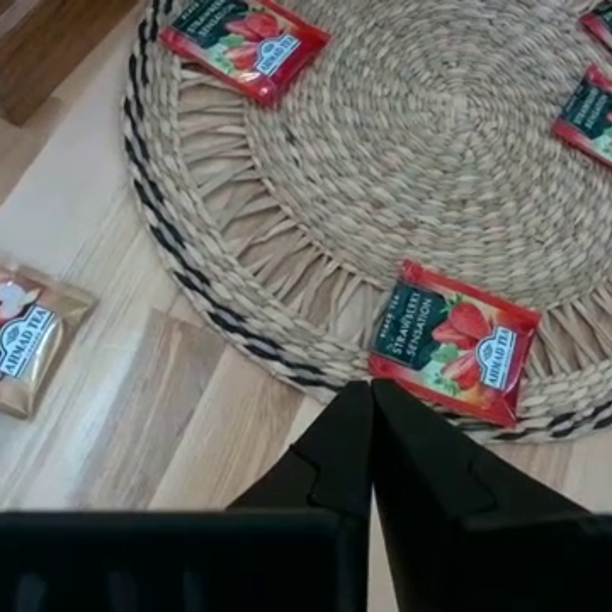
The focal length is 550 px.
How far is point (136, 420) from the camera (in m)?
0.250
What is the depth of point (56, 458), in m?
0.241
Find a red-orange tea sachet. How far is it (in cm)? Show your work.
Position in the image: (453, 340)
Edges: (385, 316), (518, 372)
Size in the image = sqrt((518 - 385)^2 + (372 - 316)^2) = 144 px
Real size: about 6.9 cm
Distance = focal length * real size / size in the image = 550 * 6.9 / 144 = 26.4 cm
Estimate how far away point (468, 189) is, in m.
0.307
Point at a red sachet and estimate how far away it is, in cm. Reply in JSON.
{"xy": [242, 36], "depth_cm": 30.9}
